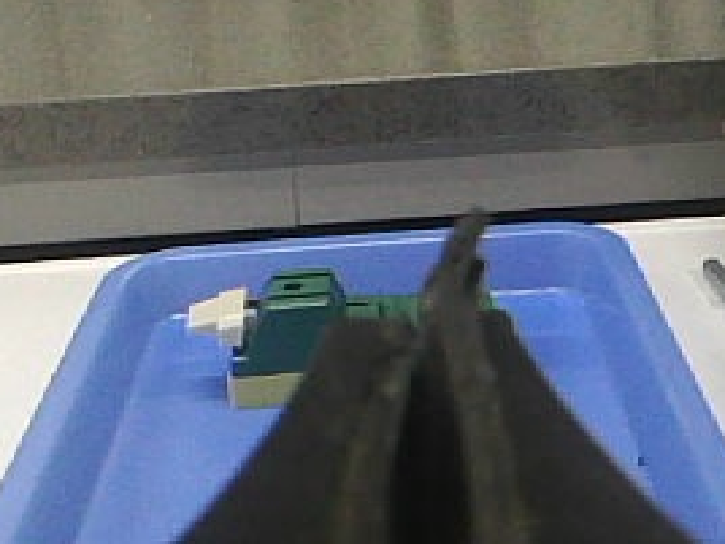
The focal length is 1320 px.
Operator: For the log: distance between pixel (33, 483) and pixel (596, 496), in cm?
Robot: Looks like 44.1cm.
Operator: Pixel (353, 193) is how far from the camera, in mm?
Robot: 772mm, roughly.
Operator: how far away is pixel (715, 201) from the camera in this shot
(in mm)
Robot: Approximately 770mm.
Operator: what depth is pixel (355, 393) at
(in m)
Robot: Around 0.105m.
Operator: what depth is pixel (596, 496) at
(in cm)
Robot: Estimated at 8.8cm.
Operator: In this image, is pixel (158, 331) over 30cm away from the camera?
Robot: yes
